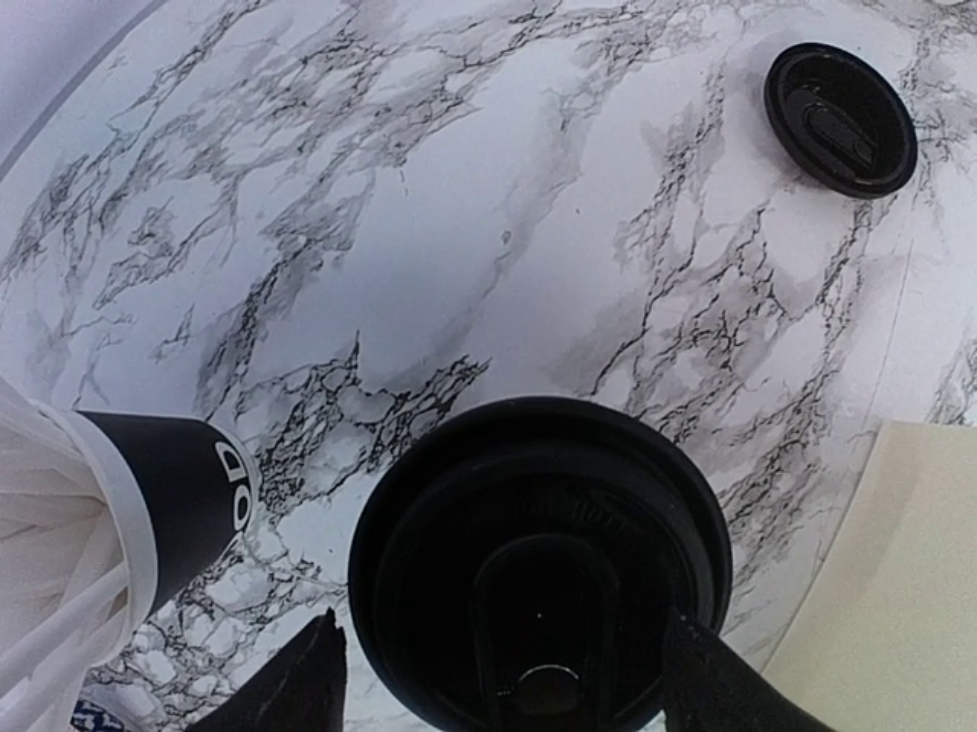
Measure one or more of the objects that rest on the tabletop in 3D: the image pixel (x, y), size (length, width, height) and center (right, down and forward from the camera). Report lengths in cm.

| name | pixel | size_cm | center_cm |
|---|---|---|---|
| black paper cup | [179, 493] | [6.9, 2.0, 10.6] | [-11.0, 4.4, 16.8] |

